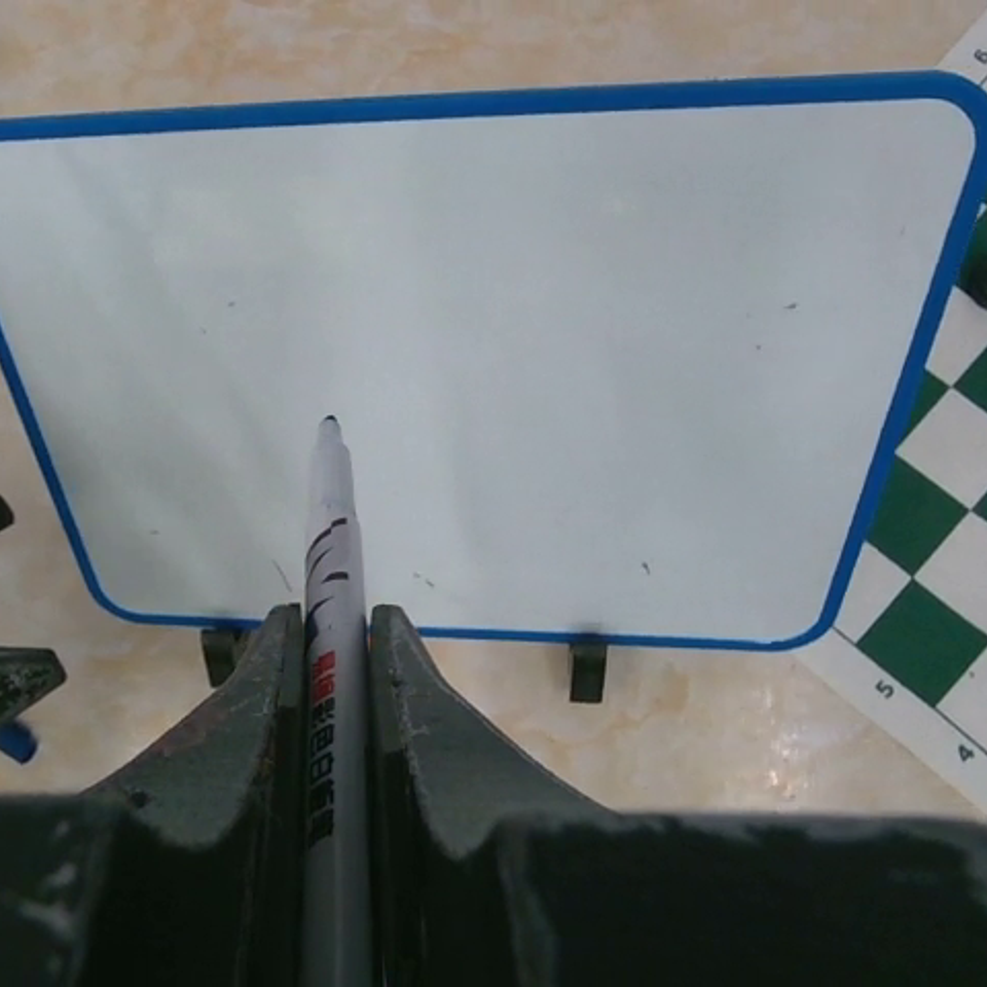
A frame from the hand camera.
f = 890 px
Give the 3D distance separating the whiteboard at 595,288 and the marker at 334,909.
Somewhere around 0.215 metres.
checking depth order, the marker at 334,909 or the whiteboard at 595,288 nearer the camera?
The marker, by the look of it.
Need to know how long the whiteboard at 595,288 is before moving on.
About 0.299 metres.
